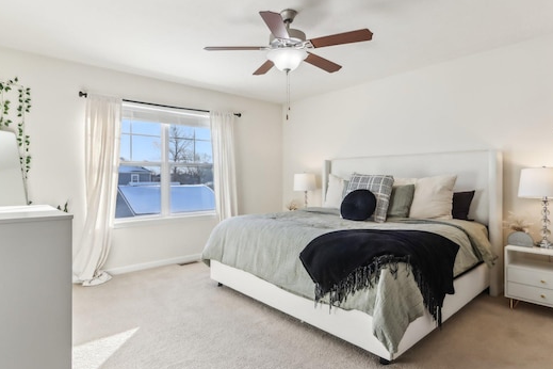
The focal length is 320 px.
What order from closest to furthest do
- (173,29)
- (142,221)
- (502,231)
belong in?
1. (173,29)
2. (502,231)
3. (142,221)

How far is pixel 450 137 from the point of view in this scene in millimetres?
3621

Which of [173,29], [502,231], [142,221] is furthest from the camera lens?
[142,221]

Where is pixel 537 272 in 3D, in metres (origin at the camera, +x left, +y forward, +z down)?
(-2.11, 2.69, 0.72)

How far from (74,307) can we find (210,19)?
2717 millimetres

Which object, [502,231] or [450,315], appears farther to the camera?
[502,231]

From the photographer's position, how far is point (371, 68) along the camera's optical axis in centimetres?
376

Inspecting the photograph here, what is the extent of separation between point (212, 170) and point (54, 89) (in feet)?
6.95

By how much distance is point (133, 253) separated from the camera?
3830 mm

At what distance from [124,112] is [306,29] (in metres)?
2.40

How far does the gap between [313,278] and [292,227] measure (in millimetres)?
568

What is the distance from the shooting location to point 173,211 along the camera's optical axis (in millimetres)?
4273

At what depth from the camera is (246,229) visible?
2.88m

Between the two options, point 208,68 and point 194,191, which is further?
point 194,191

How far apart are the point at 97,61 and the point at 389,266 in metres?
3.50

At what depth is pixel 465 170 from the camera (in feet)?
11.4

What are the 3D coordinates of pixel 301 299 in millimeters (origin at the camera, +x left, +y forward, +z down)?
(-176, 2353, 847)

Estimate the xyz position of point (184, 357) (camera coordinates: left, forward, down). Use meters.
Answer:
(0.58, 1.98, 1.10)

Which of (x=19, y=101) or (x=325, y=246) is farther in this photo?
(x=19, y=101)

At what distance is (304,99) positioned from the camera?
512 centimetres

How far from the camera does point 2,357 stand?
1.05 metres

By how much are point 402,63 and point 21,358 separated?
13.0 feet

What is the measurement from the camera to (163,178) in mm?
4147
